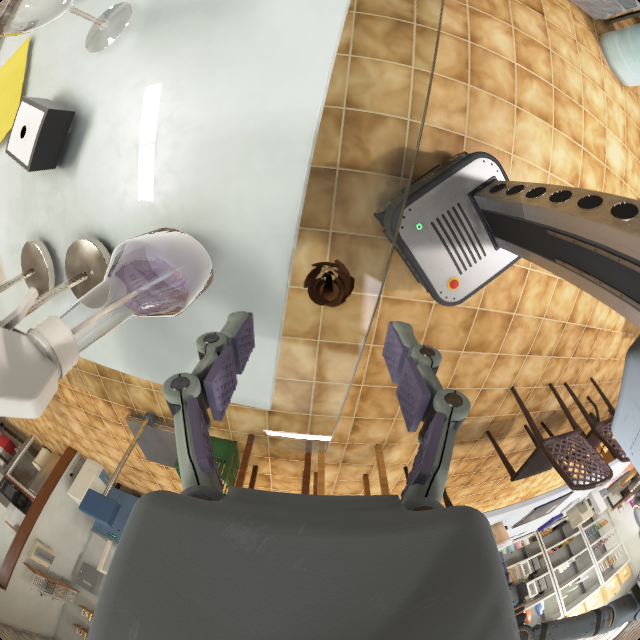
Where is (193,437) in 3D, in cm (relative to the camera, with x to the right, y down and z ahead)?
(-3.8, 3.5, 7.0)

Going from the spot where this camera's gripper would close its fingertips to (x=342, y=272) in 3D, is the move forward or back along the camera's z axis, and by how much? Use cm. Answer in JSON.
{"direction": "forward", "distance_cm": 11.6}

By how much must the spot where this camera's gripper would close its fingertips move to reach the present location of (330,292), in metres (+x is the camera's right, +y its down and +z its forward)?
(0.010, -0.039, 0.115)

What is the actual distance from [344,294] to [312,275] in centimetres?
4.1

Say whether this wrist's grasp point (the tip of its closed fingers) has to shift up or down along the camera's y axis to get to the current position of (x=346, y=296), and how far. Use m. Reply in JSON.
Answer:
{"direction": "up", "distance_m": 0.036}

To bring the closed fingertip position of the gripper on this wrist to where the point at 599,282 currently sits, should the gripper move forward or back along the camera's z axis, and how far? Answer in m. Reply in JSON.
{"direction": "forward", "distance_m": 0.183}

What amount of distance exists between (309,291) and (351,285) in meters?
0.041

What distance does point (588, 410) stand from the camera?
155.9cm

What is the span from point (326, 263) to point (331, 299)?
0.119 feet

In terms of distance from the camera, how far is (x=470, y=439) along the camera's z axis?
1586 millimetres

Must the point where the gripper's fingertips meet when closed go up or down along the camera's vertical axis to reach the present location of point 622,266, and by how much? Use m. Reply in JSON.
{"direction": "up", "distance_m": 0.103}

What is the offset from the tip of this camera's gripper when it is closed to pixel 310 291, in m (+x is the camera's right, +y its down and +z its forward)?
(-0.008, -0.040, 0.111)

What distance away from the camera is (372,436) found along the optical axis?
153.6 centimetres

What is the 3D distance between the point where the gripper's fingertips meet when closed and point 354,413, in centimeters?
141.0

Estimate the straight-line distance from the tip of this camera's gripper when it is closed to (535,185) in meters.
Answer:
0.715

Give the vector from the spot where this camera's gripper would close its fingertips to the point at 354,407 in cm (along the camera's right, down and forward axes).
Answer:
(18.8, 46.2, 127.9)

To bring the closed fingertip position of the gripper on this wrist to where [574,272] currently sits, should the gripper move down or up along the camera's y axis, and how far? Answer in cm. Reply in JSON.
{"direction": "up", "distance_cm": 11.7}

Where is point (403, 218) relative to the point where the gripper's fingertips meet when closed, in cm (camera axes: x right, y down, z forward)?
(24.8, -31.4, 60.2)

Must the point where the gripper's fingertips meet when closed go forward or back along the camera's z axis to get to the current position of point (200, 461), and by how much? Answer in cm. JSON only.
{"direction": "back", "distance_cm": 7.6}

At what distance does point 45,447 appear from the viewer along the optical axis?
7.281 ft
